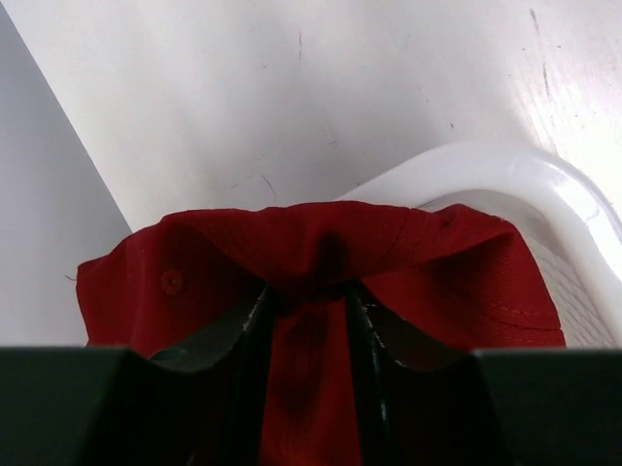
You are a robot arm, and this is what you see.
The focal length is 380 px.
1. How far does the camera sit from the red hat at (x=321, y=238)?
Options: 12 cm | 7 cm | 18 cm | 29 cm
12 cm
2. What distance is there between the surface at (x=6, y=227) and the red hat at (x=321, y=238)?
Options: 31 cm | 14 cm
31 cm
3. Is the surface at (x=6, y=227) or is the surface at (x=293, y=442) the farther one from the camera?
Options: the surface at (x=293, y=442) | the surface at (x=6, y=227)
the surface at (x=6, y=227)
